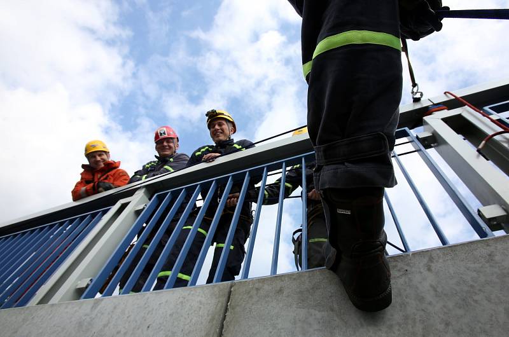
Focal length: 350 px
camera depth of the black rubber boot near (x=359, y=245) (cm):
86.4
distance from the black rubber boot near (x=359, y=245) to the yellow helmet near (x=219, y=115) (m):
2.019
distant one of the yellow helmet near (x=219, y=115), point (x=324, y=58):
yellow helmet near (x=219, y=115)
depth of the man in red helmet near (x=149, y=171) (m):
2.868
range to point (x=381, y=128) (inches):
32.8
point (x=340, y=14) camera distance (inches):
33.6
